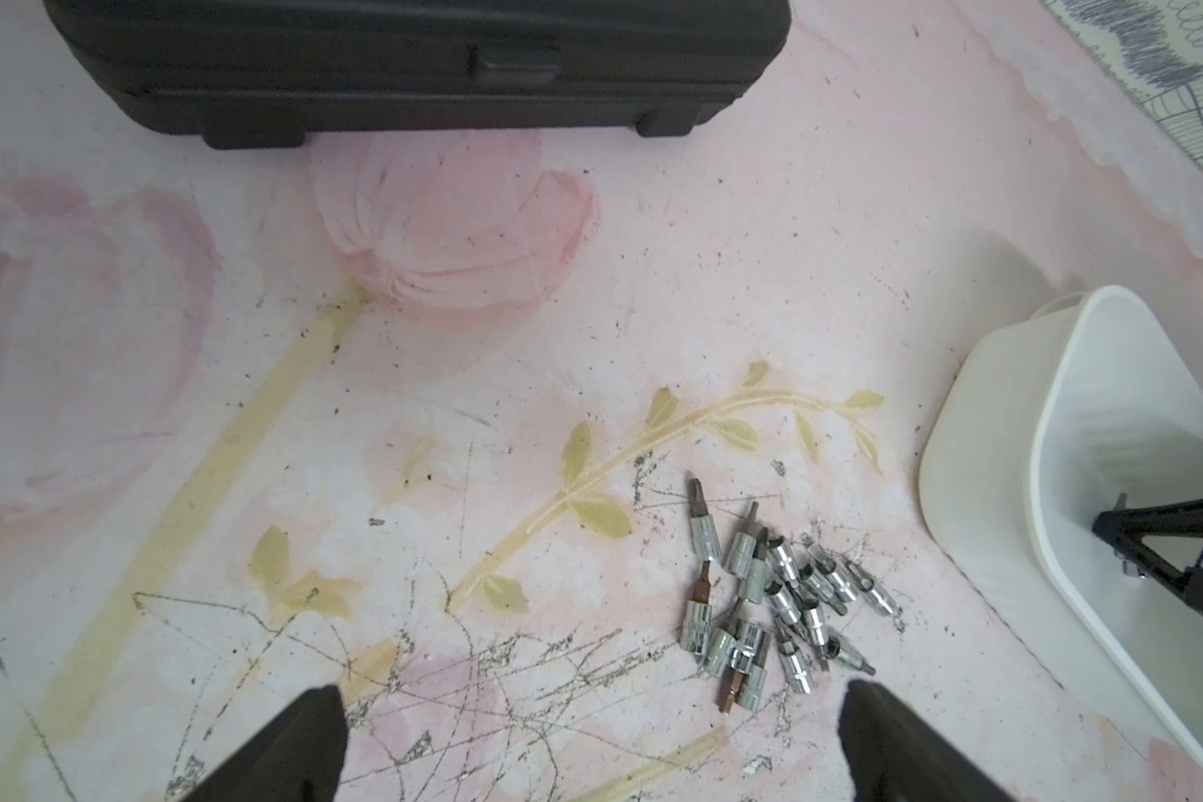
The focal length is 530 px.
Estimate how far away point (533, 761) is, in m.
0.20
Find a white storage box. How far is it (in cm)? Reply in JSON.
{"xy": [1076, 417], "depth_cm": 34.8}
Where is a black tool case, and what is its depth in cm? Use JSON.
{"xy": [237, 50], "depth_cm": 13.9}
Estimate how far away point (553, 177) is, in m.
0.23
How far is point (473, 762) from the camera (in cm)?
19.5
